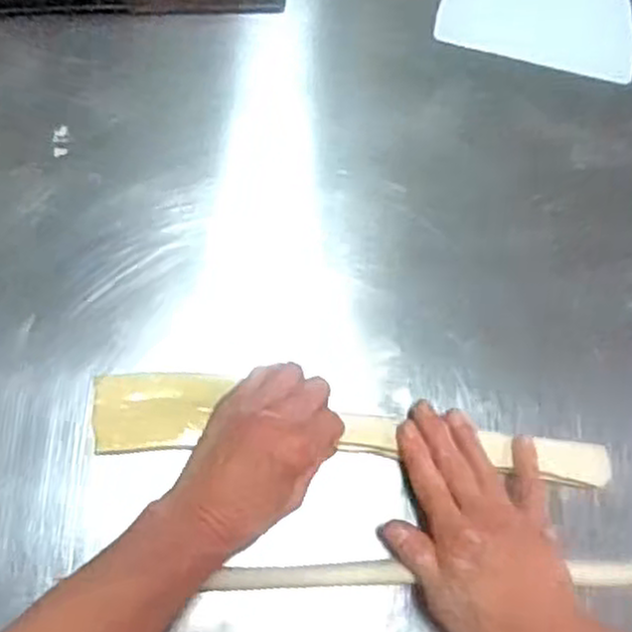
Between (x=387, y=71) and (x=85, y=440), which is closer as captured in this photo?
(x=85, y=440)

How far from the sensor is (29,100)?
58.0 centimetres

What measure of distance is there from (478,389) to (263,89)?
0.895ft

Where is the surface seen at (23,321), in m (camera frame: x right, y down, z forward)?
(-0.205, 0.003, 0.528)

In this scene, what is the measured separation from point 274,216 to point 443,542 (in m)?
0.26

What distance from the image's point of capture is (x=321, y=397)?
0.47m

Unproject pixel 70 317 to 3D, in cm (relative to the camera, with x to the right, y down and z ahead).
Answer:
(-17.3, 0.1, 53.3)

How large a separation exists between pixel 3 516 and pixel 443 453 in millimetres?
293

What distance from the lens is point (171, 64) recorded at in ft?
1.96

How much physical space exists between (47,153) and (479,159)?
0.32 m

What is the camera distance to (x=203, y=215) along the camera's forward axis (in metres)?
0.57

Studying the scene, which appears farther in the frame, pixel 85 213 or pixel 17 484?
pixel 85 213

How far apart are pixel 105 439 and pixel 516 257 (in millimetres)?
323

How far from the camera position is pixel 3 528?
0.49 meters

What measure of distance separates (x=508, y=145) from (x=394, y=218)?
96 millimetres

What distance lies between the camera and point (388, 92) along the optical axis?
599 mm

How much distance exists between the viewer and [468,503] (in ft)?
1.59

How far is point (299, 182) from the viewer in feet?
1.94

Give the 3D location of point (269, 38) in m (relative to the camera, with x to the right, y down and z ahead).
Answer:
(-0.037, -0.211, 0.609)

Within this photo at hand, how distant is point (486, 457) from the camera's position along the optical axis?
0.51 meters
